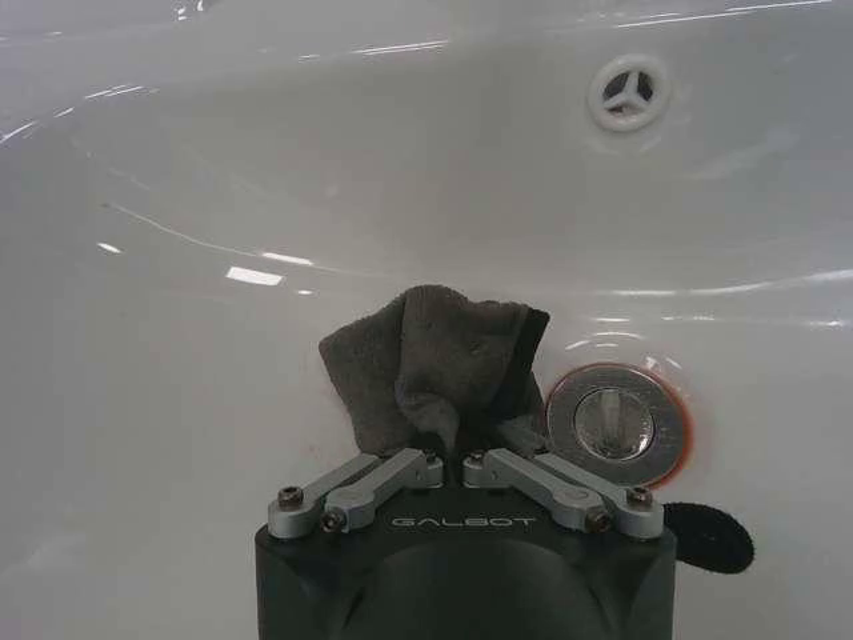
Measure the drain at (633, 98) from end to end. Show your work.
Real size ~ 2.8 cm
Edges: (603, 68), (654, 119)
Apparent size = sqrt((654 - 603)**2 + (119 - 68)**2) = 72 px
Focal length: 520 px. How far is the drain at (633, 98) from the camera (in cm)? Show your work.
Depth = focal length * real size / apparent size = 520 * 2.8 / 72 = 20.2 cm
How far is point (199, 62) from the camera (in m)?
0.228
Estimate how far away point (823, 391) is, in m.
0.217
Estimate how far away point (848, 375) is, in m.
0.215
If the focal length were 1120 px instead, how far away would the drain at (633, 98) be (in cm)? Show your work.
Depth = focal length * real size / apparent size = 1120 * 2.8 / 72 = 43.6 cm
